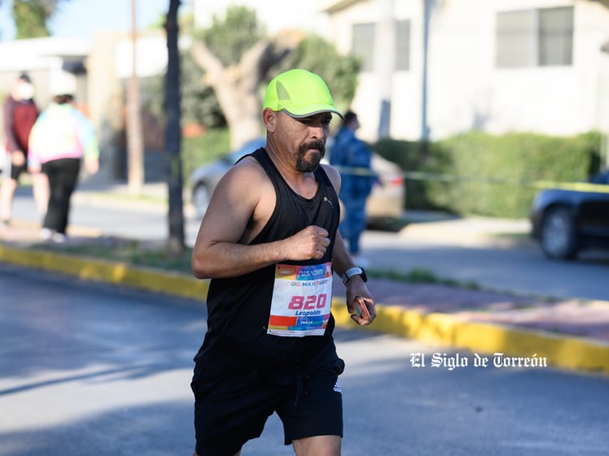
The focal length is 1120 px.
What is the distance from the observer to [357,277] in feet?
14.0

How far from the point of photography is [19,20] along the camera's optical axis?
632 inches

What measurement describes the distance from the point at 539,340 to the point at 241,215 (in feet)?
15.7

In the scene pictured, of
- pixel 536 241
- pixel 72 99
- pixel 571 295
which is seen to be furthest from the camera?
pixel 536 241

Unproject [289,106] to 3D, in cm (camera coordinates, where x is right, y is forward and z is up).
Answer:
(-5, 381, 42)

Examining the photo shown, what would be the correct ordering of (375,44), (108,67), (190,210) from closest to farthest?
(190,210) → (375,44) → (108,67)

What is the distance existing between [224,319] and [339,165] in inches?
369

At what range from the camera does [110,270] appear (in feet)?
39.2

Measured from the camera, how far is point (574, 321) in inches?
348

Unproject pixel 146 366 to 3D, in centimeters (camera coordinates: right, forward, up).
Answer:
(-110, 778, -96)

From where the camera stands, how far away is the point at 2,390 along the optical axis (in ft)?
23.0

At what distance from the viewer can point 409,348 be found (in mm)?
8660

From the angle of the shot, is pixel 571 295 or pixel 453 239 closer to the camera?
pixel 571 295

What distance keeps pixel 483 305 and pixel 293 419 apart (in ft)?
19.7

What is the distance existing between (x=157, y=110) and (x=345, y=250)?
29.5 metres

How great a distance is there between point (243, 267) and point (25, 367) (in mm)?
4349

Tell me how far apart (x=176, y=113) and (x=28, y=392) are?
230 inches

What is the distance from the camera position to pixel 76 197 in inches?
1069

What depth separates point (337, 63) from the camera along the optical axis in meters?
29.2

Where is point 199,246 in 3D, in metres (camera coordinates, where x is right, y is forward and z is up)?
(-0.36, 3.85, -0.06)

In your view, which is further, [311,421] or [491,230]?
[491,230]

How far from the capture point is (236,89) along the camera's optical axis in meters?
26.5

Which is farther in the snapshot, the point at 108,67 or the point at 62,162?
the point at 108,67
